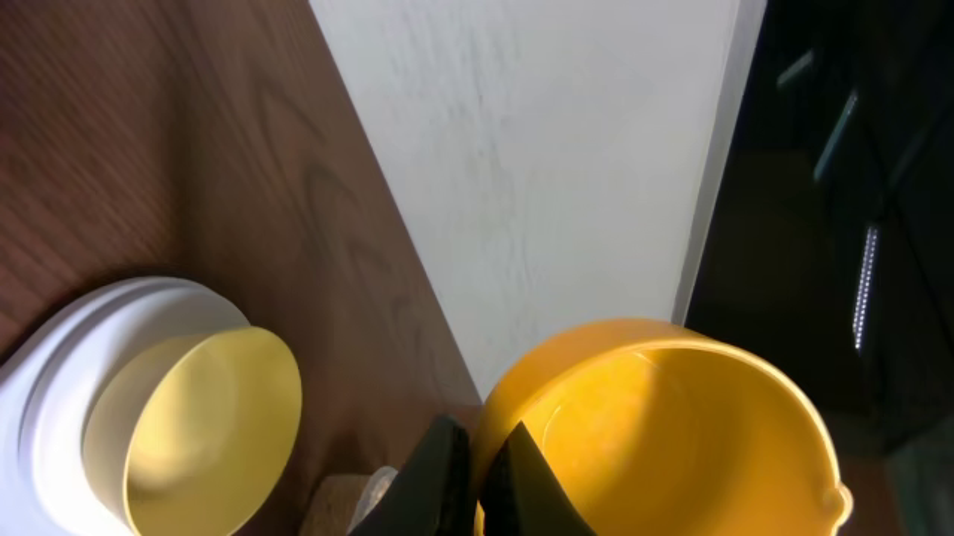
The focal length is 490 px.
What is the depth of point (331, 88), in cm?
46.4
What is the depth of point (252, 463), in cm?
30.4
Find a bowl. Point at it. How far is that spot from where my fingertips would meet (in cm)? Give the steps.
Where the fingertips would meet: at (475, 439), depth ≈ 9.5 cm
Bowl: at (197, 410), depth ≈ 29.4 cm
Forward = object depth - fingertip depth = 29.4 - 9.5 = 19.9 cm
Right of the fingertips ≈ -17.2 cm
Down from the fingertips ≈ 5.3 cm
Straight-line distance = sqrt(forward^2 + right^2 + down^2) = sqrt(19.9^2 + (-17.2)^2 + 5.3^2) = 26.8 cm
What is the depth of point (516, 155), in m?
0.512
